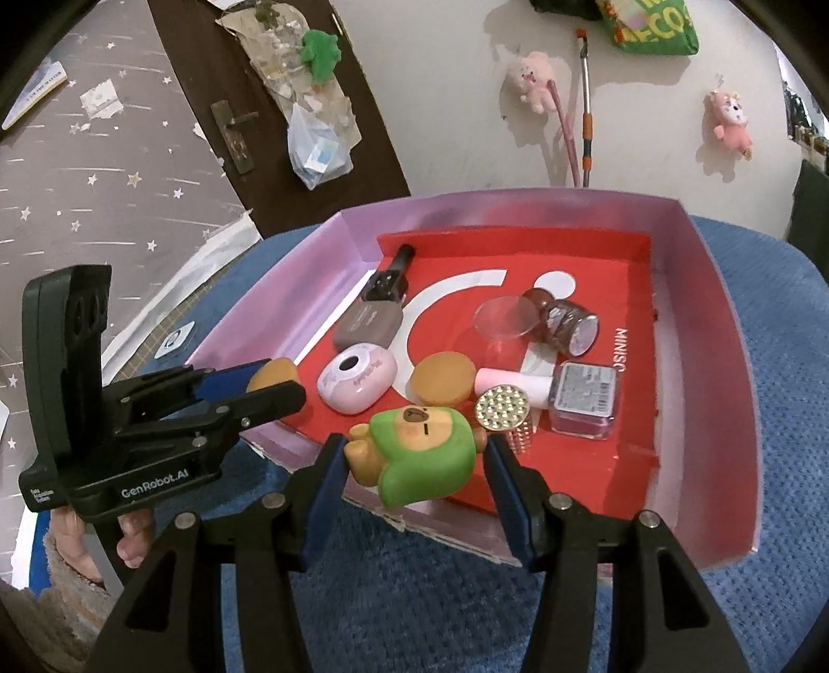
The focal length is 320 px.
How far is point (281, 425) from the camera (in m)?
0.22
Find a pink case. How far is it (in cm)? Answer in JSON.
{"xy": [355, 379], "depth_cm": 18.9}
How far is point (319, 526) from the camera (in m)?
0.08
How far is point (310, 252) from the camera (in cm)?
28.3
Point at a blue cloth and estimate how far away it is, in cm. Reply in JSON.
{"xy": [389, 601], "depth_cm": 12.0}
